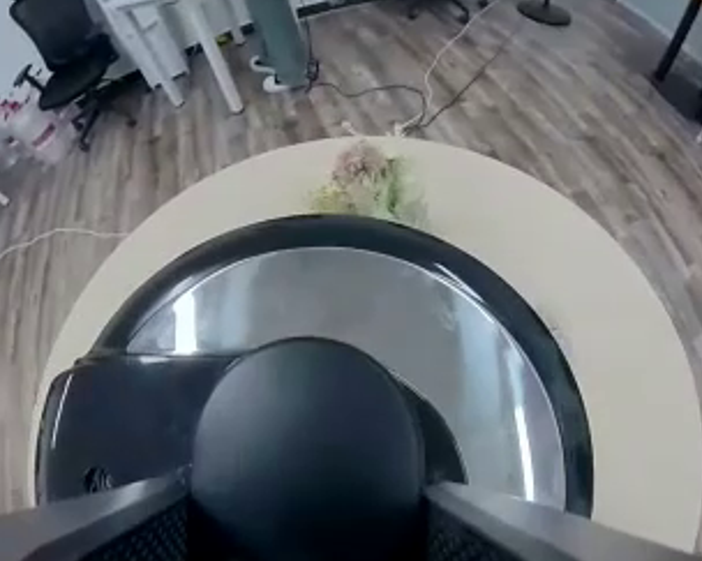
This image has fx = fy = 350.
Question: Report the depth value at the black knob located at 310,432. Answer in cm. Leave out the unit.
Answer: 7

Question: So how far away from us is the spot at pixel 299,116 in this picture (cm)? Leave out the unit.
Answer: 187

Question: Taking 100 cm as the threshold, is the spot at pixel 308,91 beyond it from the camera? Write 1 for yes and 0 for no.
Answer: 1

